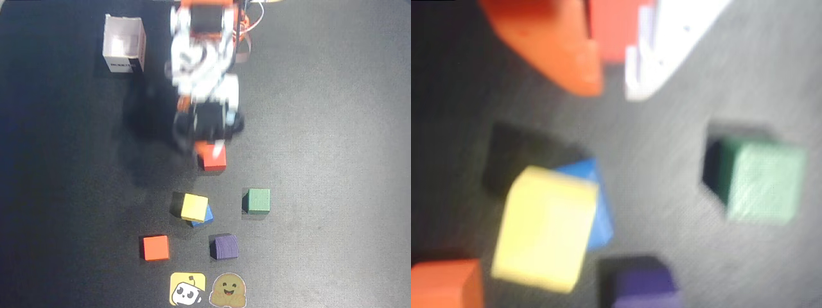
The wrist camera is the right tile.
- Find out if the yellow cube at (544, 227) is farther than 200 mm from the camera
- No
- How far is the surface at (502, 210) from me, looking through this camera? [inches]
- I'd estimate 6.2 in.
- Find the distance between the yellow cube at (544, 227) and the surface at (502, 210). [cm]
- 5.6 cm
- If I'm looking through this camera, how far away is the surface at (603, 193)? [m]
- Around 0.155 m.
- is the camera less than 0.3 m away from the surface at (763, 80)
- Yes
